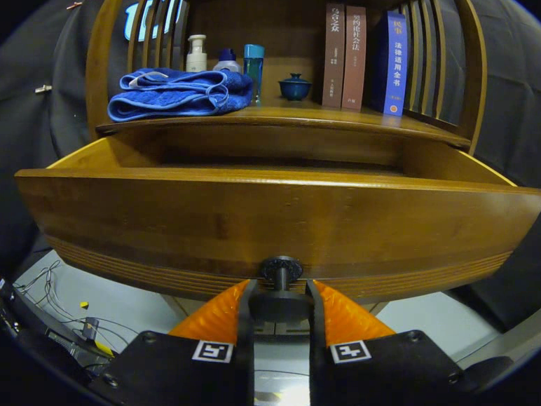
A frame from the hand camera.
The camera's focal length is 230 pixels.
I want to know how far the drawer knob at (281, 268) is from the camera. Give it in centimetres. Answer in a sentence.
It's about 13.7 centimetres away.
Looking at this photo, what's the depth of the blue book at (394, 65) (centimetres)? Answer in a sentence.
It's 30.0 centimetres away.
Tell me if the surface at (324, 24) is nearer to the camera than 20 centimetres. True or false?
False
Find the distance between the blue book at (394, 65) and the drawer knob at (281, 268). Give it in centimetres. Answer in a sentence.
I get 43.0 centimetres.
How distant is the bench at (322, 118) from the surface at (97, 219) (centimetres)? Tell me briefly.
Roughly 24.5 centimetres.
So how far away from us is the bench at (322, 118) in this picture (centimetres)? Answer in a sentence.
It's roughly 23.5 centimetres from the lens.
